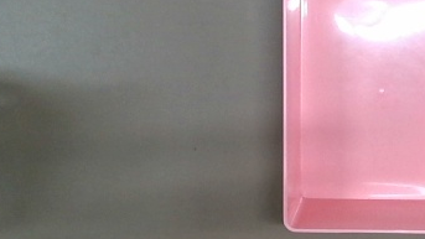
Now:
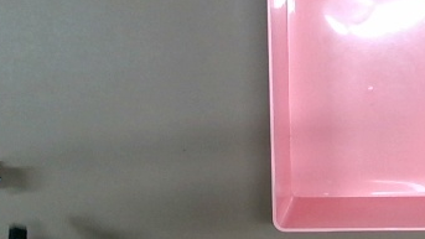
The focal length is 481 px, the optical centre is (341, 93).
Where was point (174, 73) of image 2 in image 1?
[186, 72]
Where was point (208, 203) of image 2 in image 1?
[217, 202]
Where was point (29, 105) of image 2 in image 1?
[40, 101]
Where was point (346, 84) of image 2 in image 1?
[358, 86]
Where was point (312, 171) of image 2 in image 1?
[322, 172]
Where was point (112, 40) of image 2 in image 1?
[125, 37]
